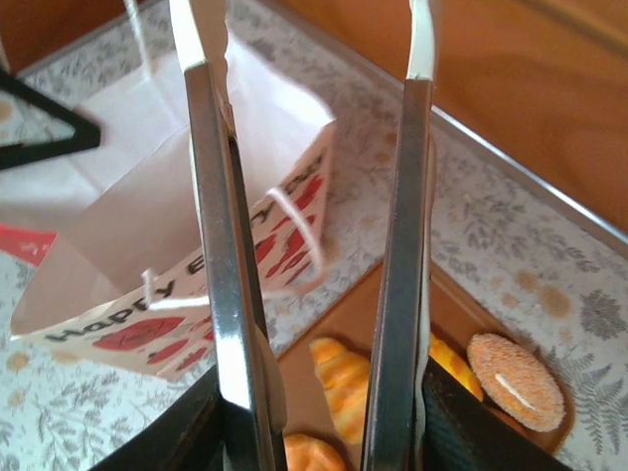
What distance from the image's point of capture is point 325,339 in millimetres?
418

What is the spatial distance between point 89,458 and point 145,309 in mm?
275

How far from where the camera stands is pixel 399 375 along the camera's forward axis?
76 millimetres

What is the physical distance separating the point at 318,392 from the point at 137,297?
0.891 ft

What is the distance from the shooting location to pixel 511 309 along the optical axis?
465 mm

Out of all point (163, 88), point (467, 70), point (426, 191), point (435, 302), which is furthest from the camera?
point (467, 70)

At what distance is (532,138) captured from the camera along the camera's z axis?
1.760 ft

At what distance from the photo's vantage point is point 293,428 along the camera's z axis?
1.294 ft

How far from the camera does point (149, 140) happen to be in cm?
26.6

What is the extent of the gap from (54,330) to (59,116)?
127 mm

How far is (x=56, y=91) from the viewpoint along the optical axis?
563mm

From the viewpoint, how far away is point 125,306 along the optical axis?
0.198 metres

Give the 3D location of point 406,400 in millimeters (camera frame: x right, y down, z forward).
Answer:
(18, 32, 74)

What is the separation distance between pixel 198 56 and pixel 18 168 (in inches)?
7.42

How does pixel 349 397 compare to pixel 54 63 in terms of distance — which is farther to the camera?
pixel 54 63

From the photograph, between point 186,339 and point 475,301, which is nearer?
point 186,339

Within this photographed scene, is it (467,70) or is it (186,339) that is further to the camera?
(467,70)

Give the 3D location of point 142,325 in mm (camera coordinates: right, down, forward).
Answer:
(-105, 55, 236)

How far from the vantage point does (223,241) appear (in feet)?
0.262

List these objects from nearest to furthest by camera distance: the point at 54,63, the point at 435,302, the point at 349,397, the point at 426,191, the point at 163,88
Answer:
1. the point at 426,191
2. the point at 163,88
3. the point at 349,397
4. the point at 435,302
5. the point at 54,63

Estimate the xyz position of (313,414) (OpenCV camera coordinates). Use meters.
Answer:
(-0.001, 0.188, 0.401)

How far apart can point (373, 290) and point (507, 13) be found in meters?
0.364

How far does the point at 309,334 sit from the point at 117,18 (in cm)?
59.8
